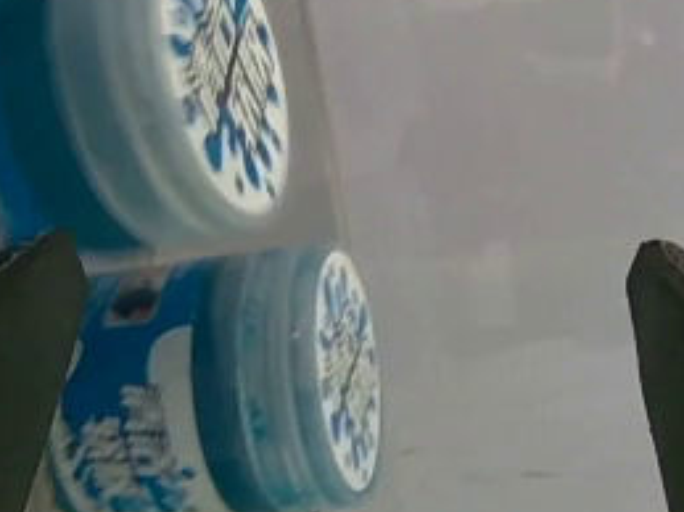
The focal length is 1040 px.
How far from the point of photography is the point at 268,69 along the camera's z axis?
221mm

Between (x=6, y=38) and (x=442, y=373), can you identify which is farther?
(x=442, y=373)

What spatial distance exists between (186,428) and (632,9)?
0.272 metres

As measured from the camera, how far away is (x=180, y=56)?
182mm

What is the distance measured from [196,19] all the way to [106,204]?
3.8cm

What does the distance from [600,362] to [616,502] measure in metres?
0.058

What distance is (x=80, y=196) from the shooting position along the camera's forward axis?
191mm

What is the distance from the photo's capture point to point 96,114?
17.9 cm

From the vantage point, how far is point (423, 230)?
43.8 centimetres

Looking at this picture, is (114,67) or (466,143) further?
(466,143)

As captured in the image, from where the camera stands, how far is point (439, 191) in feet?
1.426

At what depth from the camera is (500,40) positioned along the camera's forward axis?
1.385 ft

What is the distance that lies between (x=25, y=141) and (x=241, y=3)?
5.6 cm

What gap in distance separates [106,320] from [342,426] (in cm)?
6.1

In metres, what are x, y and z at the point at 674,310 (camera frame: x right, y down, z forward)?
(0.041, 0.007, 0.127)

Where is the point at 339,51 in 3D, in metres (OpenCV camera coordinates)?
(-0.001, -0.088, 0.437)

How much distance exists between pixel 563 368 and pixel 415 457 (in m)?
0.075

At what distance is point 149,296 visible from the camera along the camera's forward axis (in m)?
0.252

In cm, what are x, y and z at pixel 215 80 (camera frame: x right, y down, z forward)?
(-2.4, -3.3, 19.4)

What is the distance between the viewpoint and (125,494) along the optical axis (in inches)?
9.82
